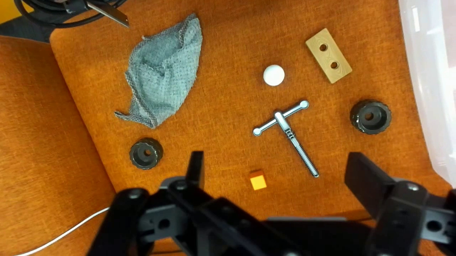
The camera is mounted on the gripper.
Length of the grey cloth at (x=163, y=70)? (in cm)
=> It comes to about 19.2 centimetres.
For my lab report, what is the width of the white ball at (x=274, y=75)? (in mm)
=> 37 millimetres, roughly.
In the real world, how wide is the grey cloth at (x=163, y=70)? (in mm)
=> About 126 millimetres.
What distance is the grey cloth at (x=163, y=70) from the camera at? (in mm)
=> It's about 465 millimetres away.
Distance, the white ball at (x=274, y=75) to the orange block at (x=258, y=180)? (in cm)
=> 19.9 centimetres or so.
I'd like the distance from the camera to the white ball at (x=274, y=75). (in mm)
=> 435 millimetres from the camera.
